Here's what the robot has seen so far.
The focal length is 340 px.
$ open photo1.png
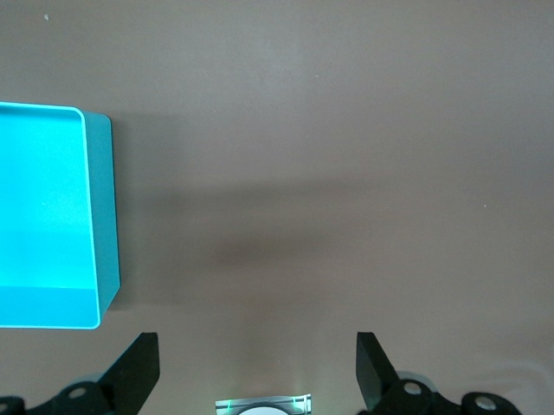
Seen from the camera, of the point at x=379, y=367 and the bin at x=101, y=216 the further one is the bin at x=101, y=216.
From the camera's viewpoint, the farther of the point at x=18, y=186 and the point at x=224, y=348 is the point at x=224, y=348.
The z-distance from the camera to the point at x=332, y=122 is 0.529 meters.
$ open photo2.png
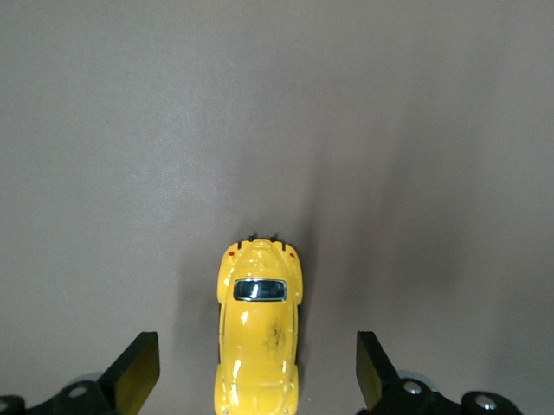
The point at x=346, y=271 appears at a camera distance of 0.191 meters.
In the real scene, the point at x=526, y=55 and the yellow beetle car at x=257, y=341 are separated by 0.208 meters, point to point.
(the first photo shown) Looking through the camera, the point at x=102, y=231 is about 0.486 meters away.
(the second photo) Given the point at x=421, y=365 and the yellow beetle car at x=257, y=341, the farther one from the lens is the point at x=421, y=365.
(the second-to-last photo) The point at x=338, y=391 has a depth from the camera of 0.696 meters.
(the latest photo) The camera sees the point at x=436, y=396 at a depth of 0.101 meters.
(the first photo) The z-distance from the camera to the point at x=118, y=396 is 0.114 meters.
